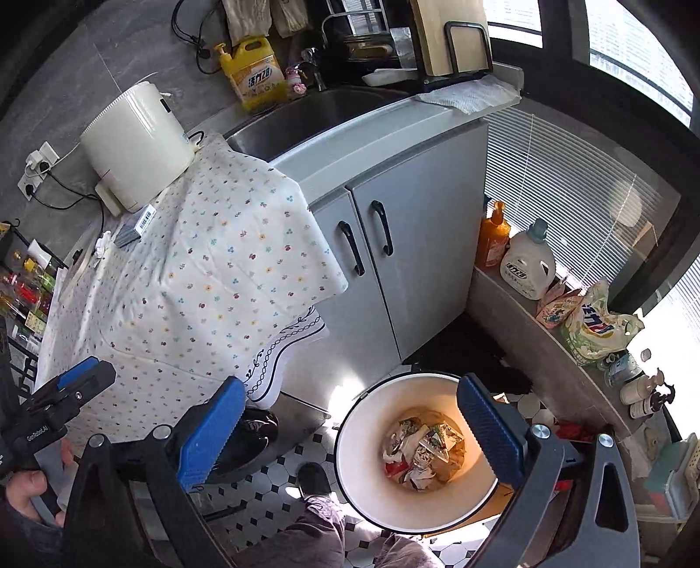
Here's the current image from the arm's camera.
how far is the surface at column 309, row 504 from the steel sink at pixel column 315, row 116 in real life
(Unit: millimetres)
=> 1232 mm
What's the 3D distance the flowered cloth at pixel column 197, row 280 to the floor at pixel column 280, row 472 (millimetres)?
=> 1016 mm
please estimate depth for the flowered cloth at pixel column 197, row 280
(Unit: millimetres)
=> 276 mm
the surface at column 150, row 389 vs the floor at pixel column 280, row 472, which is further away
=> the floor at pixel column 280, row 472
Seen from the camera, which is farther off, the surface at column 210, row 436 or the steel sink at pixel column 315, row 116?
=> the steel sink at pixel column 315, row 116
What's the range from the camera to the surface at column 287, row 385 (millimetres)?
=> 617 mm
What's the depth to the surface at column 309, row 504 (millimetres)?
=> 763 mm
